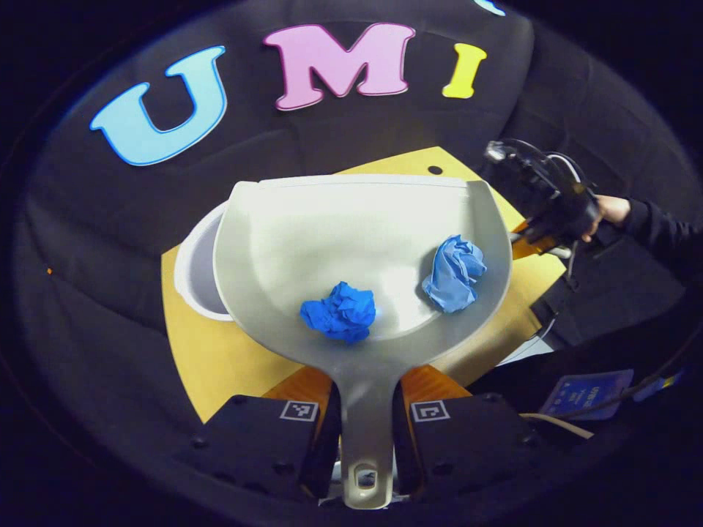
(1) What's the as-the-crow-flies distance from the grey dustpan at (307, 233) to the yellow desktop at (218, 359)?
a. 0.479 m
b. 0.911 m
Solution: a
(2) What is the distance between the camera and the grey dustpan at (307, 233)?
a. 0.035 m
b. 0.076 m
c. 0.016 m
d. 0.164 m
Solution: d
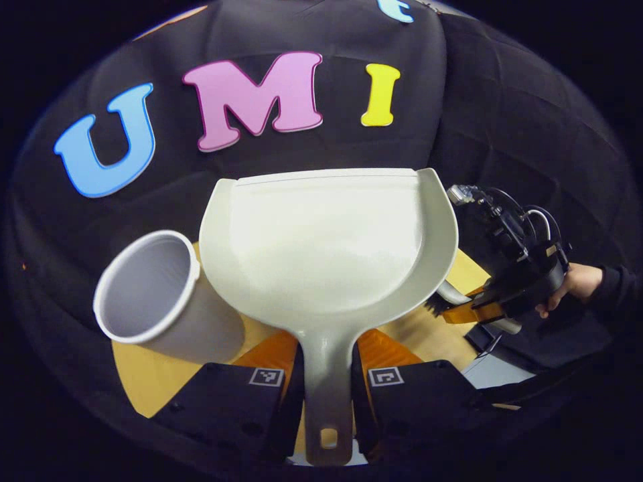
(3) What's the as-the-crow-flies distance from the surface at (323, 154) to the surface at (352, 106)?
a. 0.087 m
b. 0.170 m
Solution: b
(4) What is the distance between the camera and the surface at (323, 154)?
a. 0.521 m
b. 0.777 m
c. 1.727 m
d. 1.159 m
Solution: a
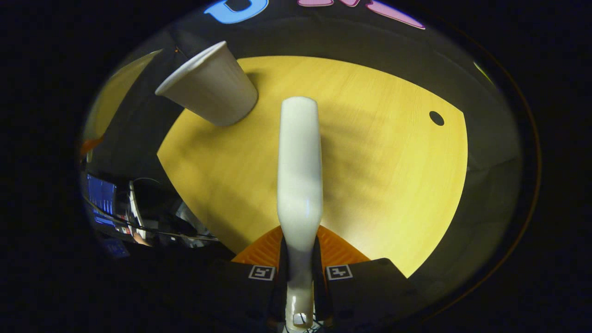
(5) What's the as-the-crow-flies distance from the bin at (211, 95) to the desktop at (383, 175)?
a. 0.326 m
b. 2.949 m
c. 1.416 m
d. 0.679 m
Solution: a
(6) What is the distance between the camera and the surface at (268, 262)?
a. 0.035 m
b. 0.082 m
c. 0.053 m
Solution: b
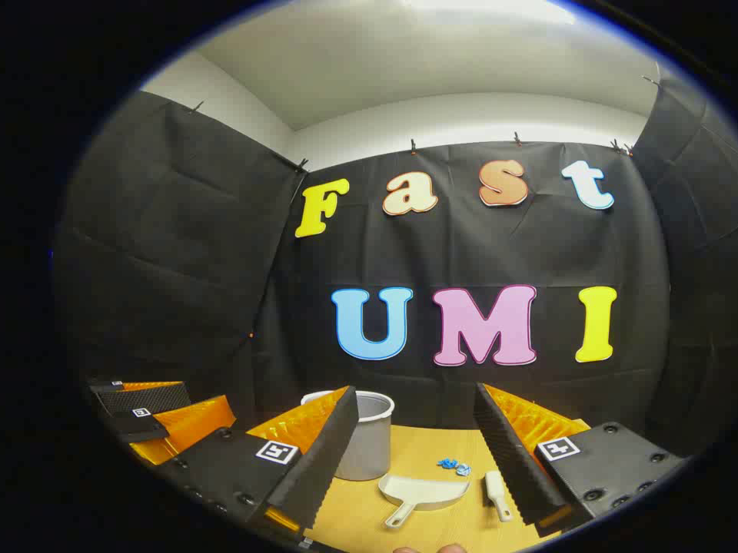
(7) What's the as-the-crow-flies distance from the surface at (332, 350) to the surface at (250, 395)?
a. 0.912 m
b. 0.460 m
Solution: b
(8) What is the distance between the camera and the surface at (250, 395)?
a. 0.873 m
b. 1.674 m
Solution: a
